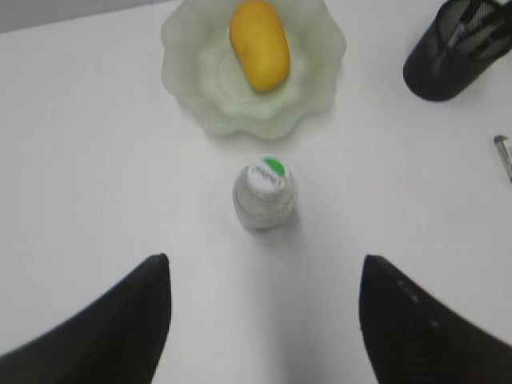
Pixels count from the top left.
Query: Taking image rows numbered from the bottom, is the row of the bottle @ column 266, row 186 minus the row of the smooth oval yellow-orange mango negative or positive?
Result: negative
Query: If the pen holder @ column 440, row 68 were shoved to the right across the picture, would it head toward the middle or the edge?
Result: the edge
